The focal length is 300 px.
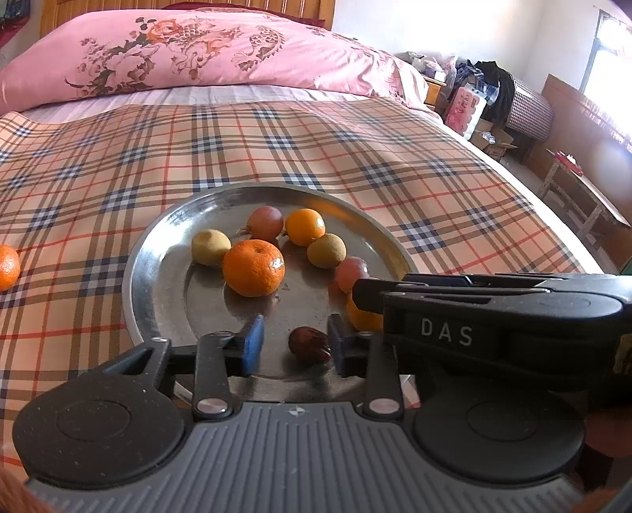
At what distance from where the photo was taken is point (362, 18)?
5.270 ft

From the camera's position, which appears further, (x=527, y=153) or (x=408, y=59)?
(x=527, y=153)

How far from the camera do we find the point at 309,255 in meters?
0.232

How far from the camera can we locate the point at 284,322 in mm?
199

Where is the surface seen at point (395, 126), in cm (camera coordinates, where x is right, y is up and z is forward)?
(17.3, 22.5, 48.7)

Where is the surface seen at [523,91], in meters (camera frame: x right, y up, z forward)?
(2.090, 1.486, 1.856)

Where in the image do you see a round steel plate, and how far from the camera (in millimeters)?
[158, 252], 200 millimeters

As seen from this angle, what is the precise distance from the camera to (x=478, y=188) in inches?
13.79

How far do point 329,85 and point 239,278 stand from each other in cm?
77.1

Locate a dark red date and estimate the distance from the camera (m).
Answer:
(309,344), 0.163 m

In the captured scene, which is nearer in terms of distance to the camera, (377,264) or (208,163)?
(377,264)

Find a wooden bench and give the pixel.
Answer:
(573,193)

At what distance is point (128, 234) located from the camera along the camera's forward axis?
0.229 meters

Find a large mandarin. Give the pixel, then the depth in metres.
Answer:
(253, 267), 0.190 metres

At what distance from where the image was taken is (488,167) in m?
0.388

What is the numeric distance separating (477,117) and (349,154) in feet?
7.536

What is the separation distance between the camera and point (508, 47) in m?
1.938

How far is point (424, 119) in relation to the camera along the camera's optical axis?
0.532 meters

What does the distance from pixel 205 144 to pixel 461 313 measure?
0.361 m

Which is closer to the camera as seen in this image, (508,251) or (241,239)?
(241,239)

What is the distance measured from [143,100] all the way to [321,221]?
0.570 m
